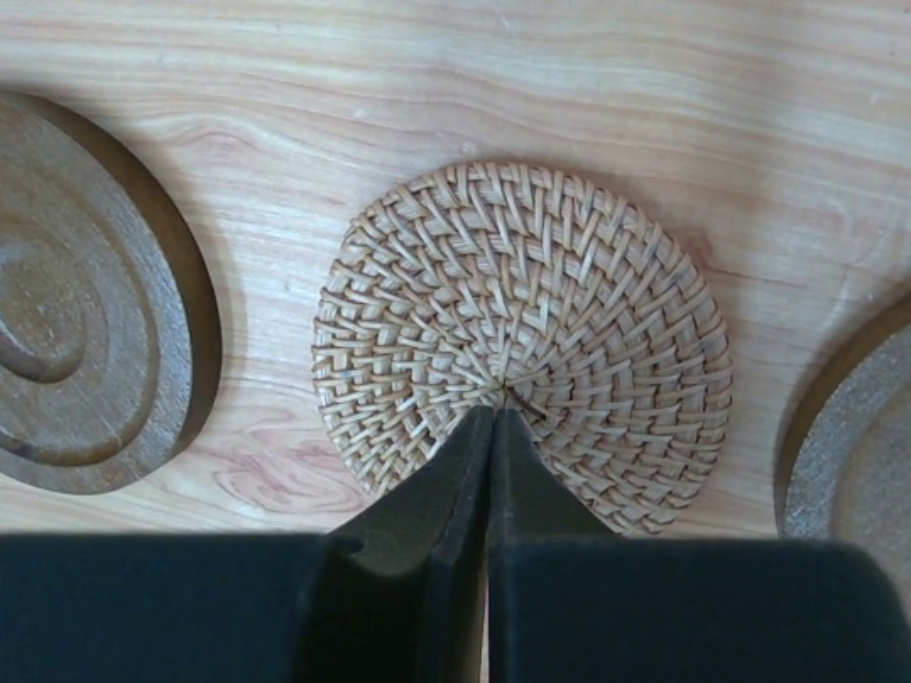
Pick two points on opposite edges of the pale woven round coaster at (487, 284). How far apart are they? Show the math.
Physical size ≈ 9.3 cm
Edges: (320, 307), (731, 373)
Size in pixels = √((731 − 320)² + (373 − 307)²) = 416 px
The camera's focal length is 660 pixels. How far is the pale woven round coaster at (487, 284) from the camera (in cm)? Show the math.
Depth = focal length × physical size ÷ size in pixels = 660 × 9.3 ÷ 416 = 14.8 cm
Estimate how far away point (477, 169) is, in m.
0.136
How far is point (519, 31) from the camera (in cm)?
12.9
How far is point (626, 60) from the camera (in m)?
0.126
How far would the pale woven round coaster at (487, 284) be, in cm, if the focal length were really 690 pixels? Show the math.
Depth = focal length × physical size ÷ size in pixels = 690 × 9.3 ÷ 416 = 15.4 cm
